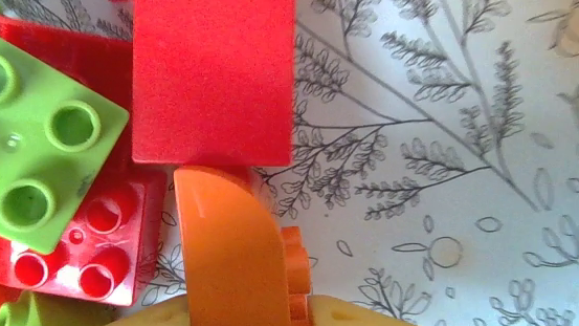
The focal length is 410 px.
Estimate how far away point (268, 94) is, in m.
0.079
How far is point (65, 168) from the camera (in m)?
0.076
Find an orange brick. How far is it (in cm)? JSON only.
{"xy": [230, 275], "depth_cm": 7.7}
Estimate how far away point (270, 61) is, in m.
0.079
